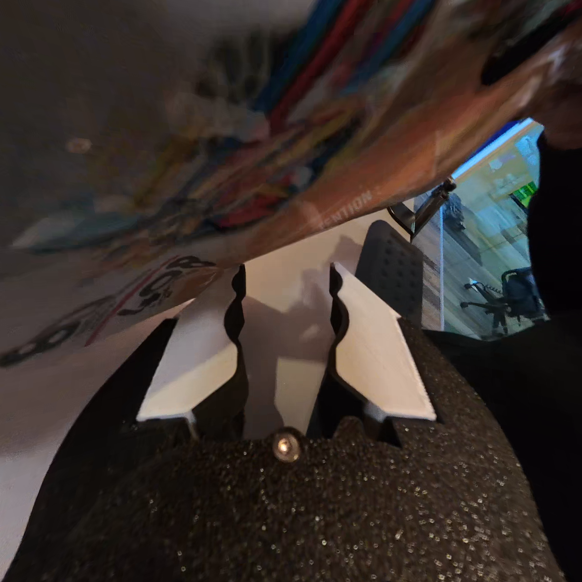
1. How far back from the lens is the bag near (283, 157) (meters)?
0.054 m.
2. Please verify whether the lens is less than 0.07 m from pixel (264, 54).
Yes.
